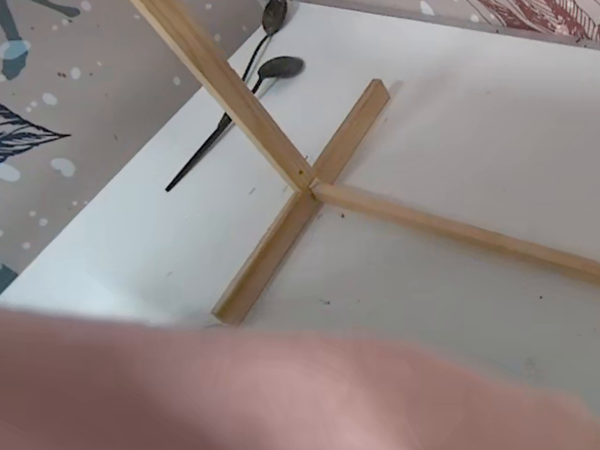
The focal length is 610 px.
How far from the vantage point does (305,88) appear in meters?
0.763

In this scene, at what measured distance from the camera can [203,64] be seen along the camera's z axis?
527 millimetres

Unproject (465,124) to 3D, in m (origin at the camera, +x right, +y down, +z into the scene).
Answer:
(0.162, -0.093, 0.598)

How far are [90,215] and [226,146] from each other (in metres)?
0.161

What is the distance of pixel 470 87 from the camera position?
24.65 inches

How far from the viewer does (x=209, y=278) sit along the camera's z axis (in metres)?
0.654

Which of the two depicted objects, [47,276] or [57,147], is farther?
[57,147]

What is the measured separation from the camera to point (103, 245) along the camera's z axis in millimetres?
763

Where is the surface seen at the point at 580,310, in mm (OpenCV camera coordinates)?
(206, 63, 431)

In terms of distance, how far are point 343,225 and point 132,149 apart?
15.71 inches

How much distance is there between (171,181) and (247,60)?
18.4 centimetres

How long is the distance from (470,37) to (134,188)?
0.411 metres

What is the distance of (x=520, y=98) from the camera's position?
0.582 metres

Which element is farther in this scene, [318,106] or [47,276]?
[47,276]

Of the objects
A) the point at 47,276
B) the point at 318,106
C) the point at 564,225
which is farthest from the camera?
the point at 47,276

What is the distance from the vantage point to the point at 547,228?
48.4cm

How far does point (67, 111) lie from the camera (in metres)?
0.852

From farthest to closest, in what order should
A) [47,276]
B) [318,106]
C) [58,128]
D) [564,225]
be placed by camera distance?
[58,128]
[47,276]
[318,106]
[564,225]

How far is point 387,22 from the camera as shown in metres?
0.764

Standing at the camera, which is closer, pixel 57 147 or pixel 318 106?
pixel 318 106

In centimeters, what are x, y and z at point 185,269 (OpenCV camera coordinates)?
(-9.7, 3.8, 67.9)

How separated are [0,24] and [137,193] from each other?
0.211m

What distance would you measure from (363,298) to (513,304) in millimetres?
136
